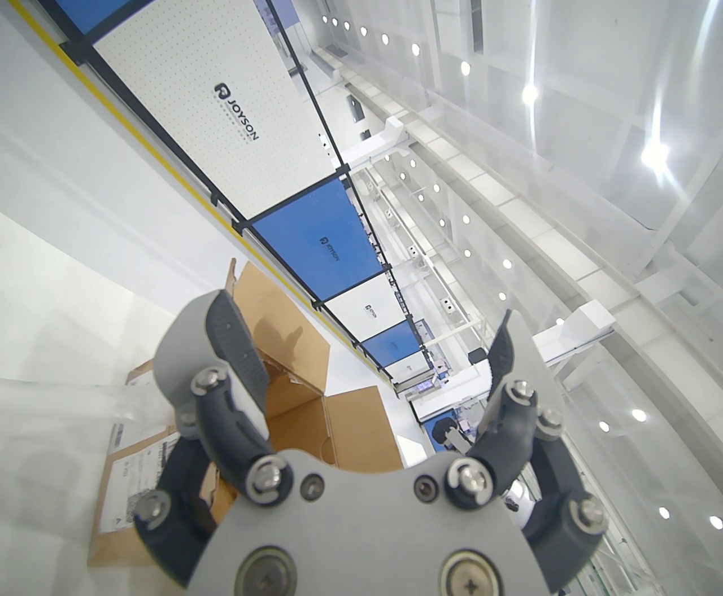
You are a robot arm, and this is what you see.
pixel [332, 13] camera range (centimeters) ... 748
camera distance difference pixel [507, 270] vs pixel [334, 253] (centimeters) ... 378
pixel [406, 215] camera range (centimeters) ... 838
depth at pixel [108, 335] (centimeters) ... 37
pixel [447, 371] distance from lens (centimeters) ... 695
Euclidean distance pixel [334, 253] to pixel [406, 215] (centimeters) ... 591
distance from pixel [447, 371] to pixel [507, 270] (centimeters) ... 300
pixel [332, 13] to pixel [108, 335] straight line (centimeters) ... 1111
